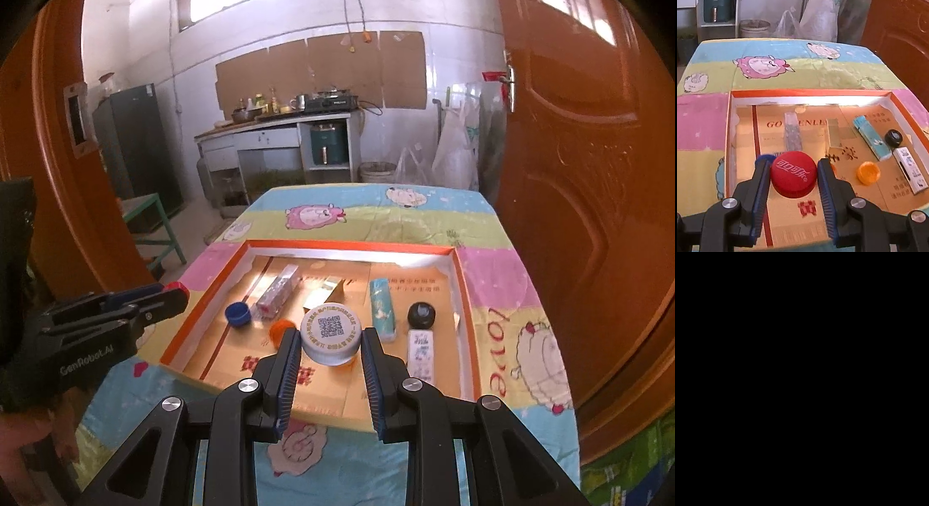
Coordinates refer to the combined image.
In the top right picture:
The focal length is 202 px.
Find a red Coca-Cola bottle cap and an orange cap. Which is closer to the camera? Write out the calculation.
Red Coca-Cola bottle cap: at (794, 173), depth ≈ 11.6 cm
Orange cap: at (868, 173), depth ≈ 23.9 cm
Compare the depths: 11.6 < 23.9
Closer to the camera: red Coca-Cola bottle cap
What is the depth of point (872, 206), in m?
0.07
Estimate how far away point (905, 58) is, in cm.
74.8
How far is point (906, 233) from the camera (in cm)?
6.0
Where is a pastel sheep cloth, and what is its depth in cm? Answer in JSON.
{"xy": [803, 67], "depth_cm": 45.5}
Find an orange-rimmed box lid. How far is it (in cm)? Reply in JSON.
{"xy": [813, 93], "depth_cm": 33.3}
